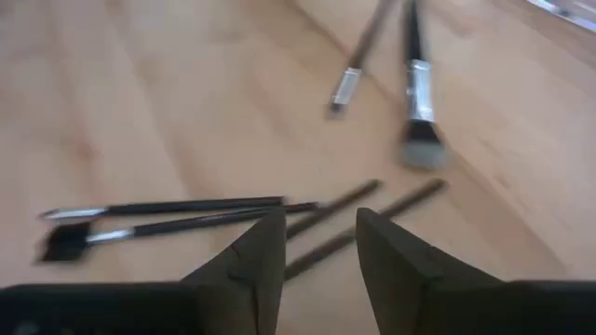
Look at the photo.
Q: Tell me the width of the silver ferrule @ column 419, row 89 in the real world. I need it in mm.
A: I'd put it at 14 mm.
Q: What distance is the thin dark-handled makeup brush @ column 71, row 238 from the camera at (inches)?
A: The camera is 6.7 in from the thin dark-handled makeup brush @ column 71, row 238.
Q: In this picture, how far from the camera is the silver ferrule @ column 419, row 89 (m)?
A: It's about 0.185 m away.
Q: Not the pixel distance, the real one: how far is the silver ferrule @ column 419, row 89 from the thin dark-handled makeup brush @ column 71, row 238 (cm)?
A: ~22.3 cm
